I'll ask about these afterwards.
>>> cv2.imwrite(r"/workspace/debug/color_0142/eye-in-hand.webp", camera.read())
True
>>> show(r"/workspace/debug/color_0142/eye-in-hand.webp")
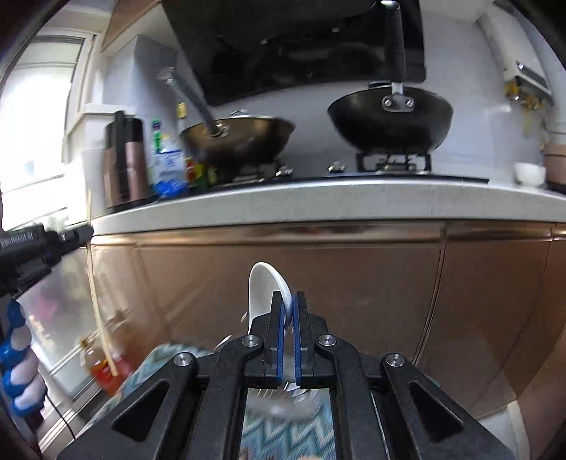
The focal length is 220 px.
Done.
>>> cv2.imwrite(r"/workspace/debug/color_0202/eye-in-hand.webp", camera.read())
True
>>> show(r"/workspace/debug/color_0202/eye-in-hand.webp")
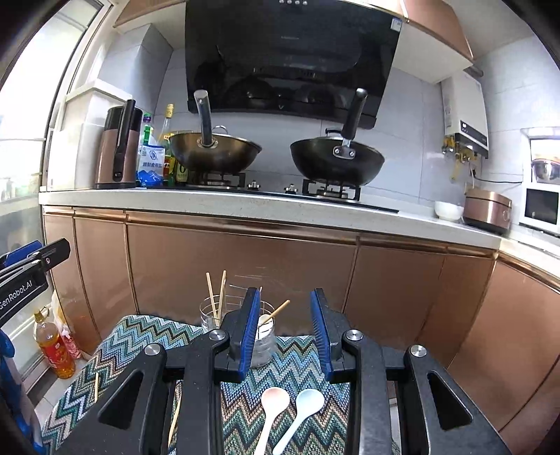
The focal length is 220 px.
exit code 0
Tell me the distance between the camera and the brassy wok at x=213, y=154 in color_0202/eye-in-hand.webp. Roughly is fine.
0.58 metres.
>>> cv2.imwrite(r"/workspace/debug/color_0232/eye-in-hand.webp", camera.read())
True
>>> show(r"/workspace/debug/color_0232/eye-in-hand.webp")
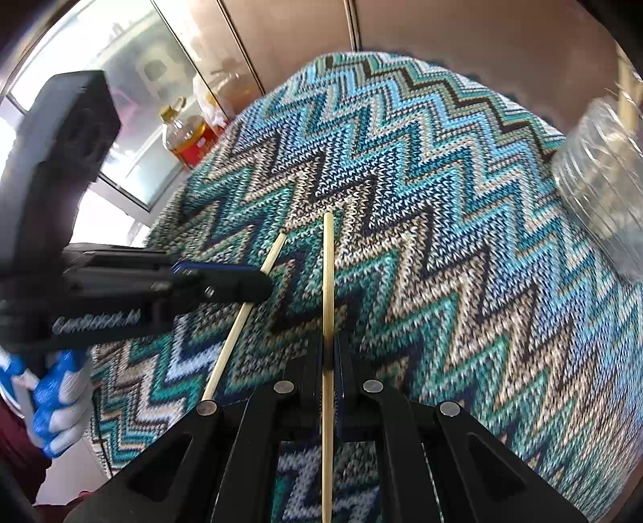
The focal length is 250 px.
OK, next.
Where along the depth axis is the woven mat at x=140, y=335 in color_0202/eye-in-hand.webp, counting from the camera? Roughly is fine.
0.40 metres.
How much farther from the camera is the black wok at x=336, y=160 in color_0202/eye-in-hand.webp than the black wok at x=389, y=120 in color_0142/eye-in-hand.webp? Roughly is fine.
0.22 metres.
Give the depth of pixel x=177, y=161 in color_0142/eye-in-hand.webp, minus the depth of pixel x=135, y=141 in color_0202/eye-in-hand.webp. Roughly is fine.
0.11 metres.
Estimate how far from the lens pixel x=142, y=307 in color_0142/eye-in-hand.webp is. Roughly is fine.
0.46 metres.
